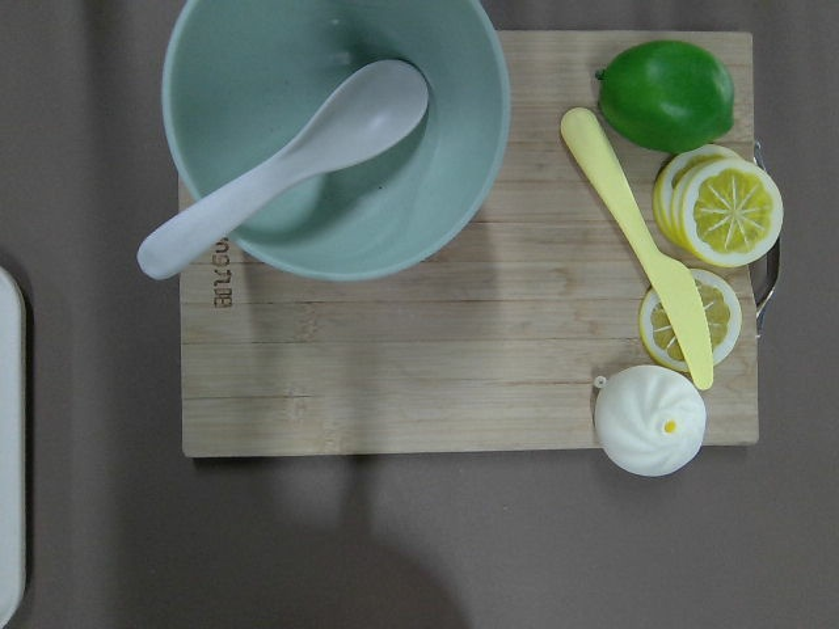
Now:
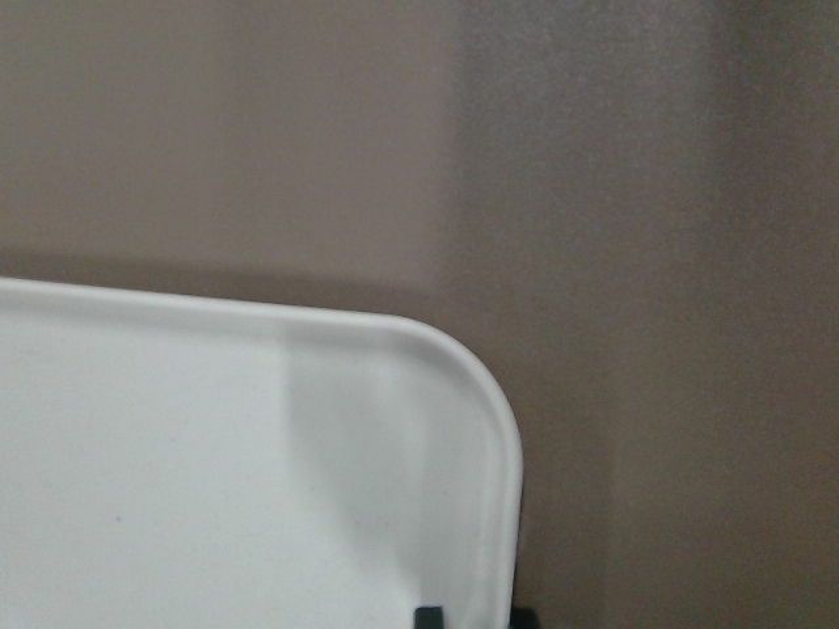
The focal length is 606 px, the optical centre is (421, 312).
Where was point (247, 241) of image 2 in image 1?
out of view
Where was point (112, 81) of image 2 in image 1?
out of view
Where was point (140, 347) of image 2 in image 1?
out of view
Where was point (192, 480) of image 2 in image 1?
out of view
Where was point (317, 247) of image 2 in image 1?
out of view
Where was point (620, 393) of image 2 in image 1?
[70, 276]
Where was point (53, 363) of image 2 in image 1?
out of view
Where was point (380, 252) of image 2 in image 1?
out of view
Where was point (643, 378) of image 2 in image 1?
[78, 269]
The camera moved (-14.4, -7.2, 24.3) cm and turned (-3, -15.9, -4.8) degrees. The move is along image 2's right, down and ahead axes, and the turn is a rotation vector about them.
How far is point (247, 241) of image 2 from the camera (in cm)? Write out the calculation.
In image 1: out of view, so can't triangulate
Depth ≈ 16.8 cm
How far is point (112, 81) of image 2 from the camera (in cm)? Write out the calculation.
In image 1: out of view, so can't triangulate
Depth ≈ 17.6 cm
